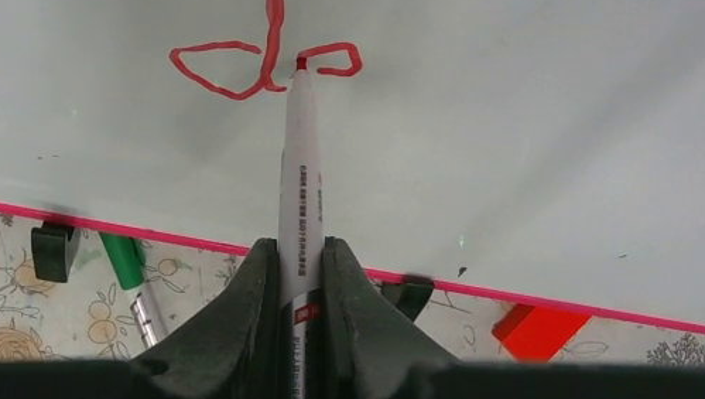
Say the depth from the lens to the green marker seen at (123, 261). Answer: 261 mm.
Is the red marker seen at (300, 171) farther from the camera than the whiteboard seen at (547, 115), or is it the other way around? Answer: The whiteboard.
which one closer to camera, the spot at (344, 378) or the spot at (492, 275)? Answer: The spot at (344, 378).
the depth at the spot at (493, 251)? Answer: 250 mm.
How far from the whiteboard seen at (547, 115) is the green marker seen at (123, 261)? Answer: 182 mm.
